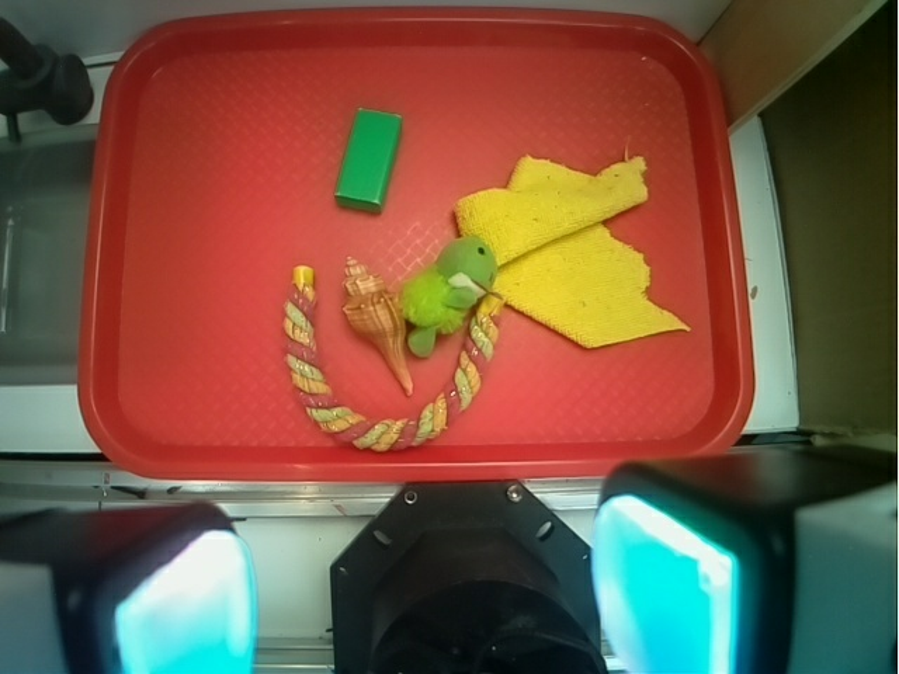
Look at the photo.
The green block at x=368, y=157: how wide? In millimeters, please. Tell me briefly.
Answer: It measures about 31 millimetres.
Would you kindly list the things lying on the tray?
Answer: Block, cloth, toy bird, shell, twisted rope-like piece.
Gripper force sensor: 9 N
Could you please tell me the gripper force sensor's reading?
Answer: 9 N.
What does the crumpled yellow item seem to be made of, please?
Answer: Woven fabric.
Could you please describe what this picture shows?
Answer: A robot's gripper is above a red tray that holds a green block, a yellow cloth, a toy bird, a spiral shell and a twisted rope-like piece.
